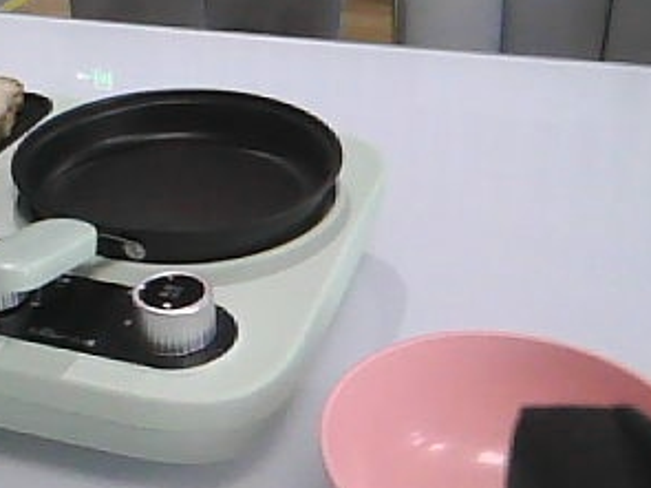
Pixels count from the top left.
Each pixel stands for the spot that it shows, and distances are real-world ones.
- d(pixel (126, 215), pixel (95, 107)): 3.6 inches
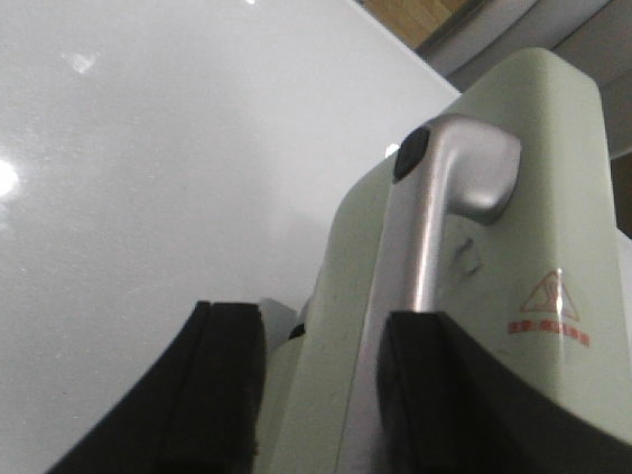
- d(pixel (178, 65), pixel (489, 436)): 14.9 inches
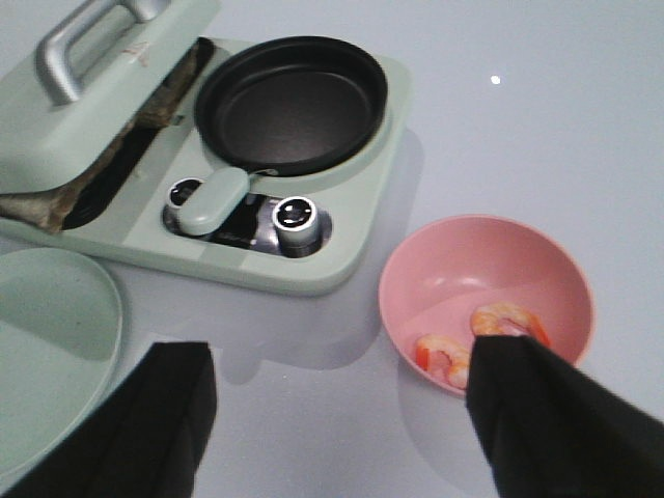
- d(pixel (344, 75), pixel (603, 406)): 17.1 inches
